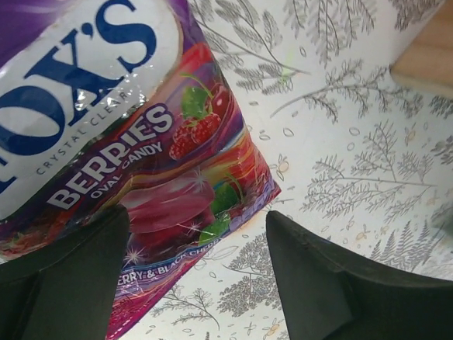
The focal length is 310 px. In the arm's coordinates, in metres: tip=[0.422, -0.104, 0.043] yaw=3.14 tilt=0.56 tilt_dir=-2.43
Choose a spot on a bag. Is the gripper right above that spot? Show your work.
Bag: pixel (97, 104)
Where the gripper would land: (195, 215)
Error right in the image ≈ -0.039 m
Error up in the image ≈ 0.063 m
Image right, in the arm's axes = (cos(yaw), sin(yaw)) = (cos(3.14), sin(3.14)) = (-1.000, 0.002)
Image up, in the arm's axes = (-sin(yaw), cos(yaw)) = (-0.002, -1.000)
Move = error right · image right + error up · image up = -0.039 · (-1.000, 0.002) + 0.063 · (-0.002, -1.000) = (0.039, -0.063) m
Goal = tip + move = (0.422, -0.104) + (0.039, -0.063) = (0.461, -0.167) m
Distance to move = √(0.039² + (-0.063)²) = 0.074 m
Lined up (within 0.02 m)? 0.074 ≥ 0.02, so no
